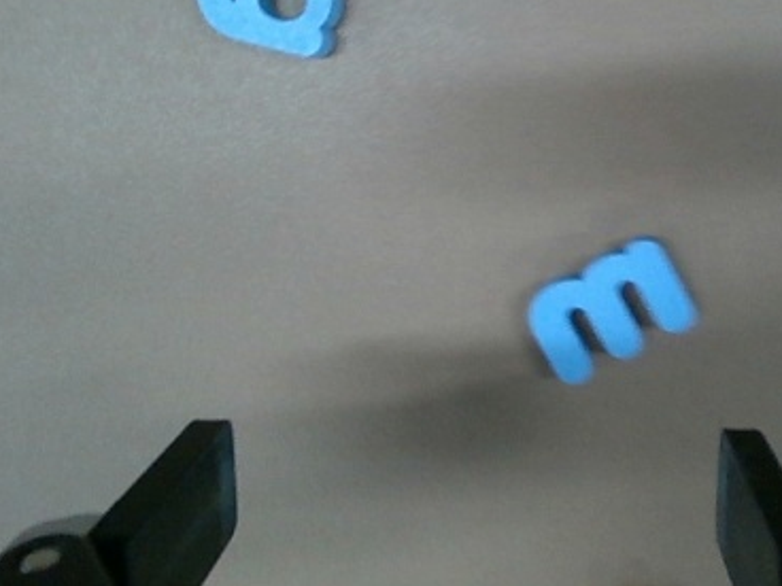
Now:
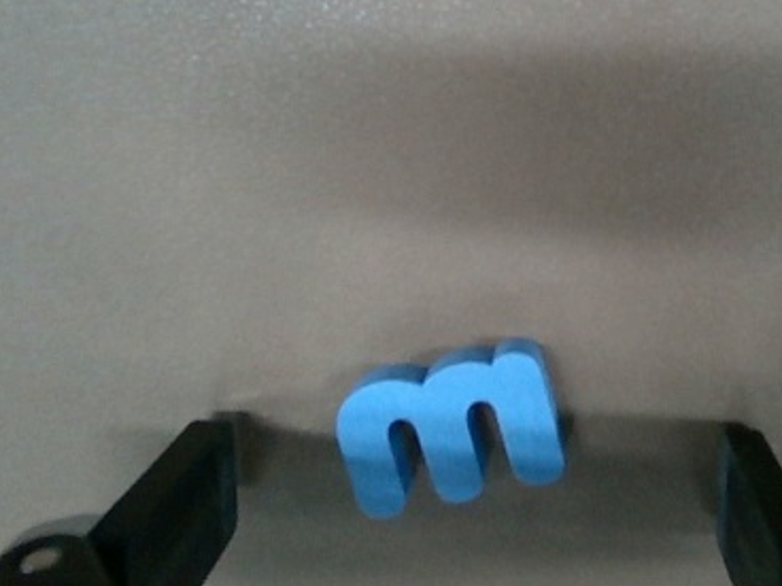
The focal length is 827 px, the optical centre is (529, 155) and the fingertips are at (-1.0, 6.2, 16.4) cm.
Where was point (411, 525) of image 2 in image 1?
[595, 388]
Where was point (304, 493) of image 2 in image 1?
[512, 382]
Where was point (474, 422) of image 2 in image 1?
[623, 296]
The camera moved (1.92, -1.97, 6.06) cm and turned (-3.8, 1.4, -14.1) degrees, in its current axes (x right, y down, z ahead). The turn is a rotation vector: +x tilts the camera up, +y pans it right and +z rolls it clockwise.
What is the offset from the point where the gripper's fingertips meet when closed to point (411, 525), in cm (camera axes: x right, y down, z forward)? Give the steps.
Match in image 1: (595, 388)
Lens distortion: small
Corrected for the turn = (595, 388) rotated by (3.8, -1.4, 14.1) degrees = (523, 337)
Shift in y = 337 - 525 = -188 px
Pixels from centre = 337 - 155 = 182 px
Depth = (focal length * move down - pixels from centre * move ahead) / shift = (827 * (-1.97) - 182 * 6.06) / (-188) = (-1629.19 - 1102.92) / (-188) = -2732.11 / (-188) = 14.5 cm
Right of the camera = (x - centre x) * depth / focal length = (411 - 529) * 14.5 / 827 = -2.1 cm
Down from the camera = (y - centre y) * depth / focal length = (525 - 155) * 14.5 / 827 = 6.5 cm
From the fingertips = (right, down, depth) - fingertips = (-2.1, 6.5, 14.5) - (-1.0, 6.2, 16.4) = (-1.1, 0.3, -1.9) cm
Would closing now pinch that exact spot? yes
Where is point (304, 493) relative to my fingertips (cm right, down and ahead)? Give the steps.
Match in image 1: (512, 382)
Lens distortion: small
Corrected for the turn = (512, 382) rotated by (3.8, -1.4, 14.1) degrees = (445, 312)
Shift in y = 312 - 493 = -181 px
Pixels from centre = 312 - 155 = 157 px
Depth = (focal length * move down - pixels from centre * move ahead) / shift = (827 * (-1.97) - 157 * 6.06) / (-181) = (-1629.19 - 951.42) / (-181) = -2580.61 / (-181) = 14.3 cm
Right of the camera = (x - centre x) * depth / focal length = (304 - 529) * 14.3 / 827 = -3.9 cm
Down from the camera = (y - centre y) * depth / focal length = (493 - 155) * 14.3 / 827 = 5.8 cm
From the fingertips = (right, down, depth) - fingertips = (-3.9, 5.8, 14.3) - (-1.0, 6.2, 16.4) = (-2.9, -0.4, -2.1) cm
Would closing now pinch that exact spot? maybe
